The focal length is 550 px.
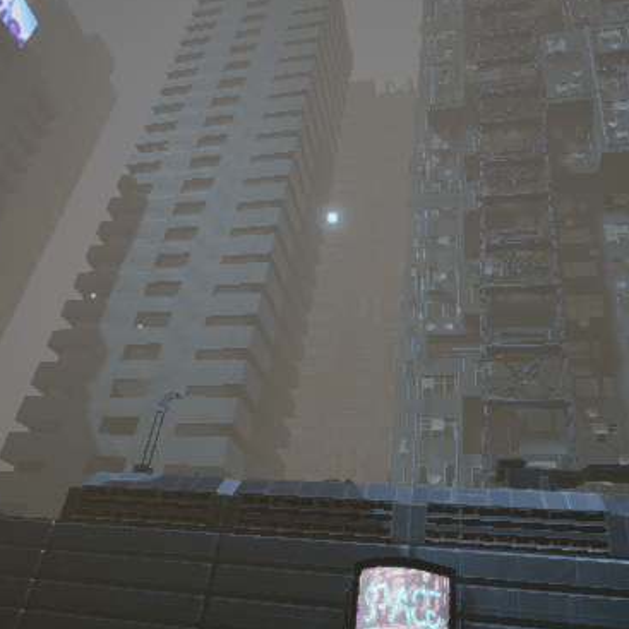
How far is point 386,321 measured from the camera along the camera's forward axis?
7877cm

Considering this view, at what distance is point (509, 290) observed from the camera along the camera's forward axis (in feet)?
112

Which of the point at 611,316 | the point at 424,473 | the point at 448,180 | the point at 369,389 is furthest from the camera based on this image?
the point at 369,389

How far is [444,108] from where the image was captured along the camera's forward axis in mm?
48006

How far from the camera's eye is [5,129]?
60967 millimetres

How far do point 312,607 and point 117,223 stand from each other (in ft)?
143

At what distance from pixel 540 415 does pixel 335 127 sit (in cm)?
4830

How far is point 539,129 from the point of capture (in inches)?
1691

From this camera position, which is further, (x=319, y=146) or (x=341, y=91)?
(x=341, y=91)

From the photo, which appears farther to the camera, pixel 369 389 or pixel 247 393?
pixel 369 389

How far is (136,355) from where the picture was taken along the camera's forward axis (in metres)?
41.8

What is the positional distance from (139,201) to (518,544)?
46348mm

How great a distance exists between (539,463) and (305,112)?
1604 inches

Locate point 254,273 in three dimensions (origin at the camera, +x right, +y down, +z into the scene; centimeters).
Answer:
(-455, -285, 4340)

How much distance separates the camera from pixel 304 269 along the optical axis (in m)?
55.4

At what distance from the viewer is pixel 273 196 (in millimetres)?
48465

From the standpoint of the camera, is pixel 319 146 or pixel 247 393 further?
pixel 319 146

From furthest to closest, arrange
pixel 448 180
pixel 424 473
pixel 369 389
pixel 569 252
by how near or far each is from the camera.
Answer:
pixel 369 389
pixel 448 180
pixel 569 252
pixel 424 473

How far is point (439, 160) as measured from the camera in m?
46.7

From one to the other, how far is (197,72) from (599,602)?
63.3 metres

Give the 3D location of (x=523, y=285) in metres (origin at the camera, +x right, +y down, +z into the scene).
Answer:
(12.85, -1.57, 33.93)

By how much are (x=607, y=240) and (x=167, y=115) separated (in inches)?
1721

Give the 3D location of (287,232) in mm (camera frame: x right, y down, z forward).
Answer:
(-2265, -6648, 48728)
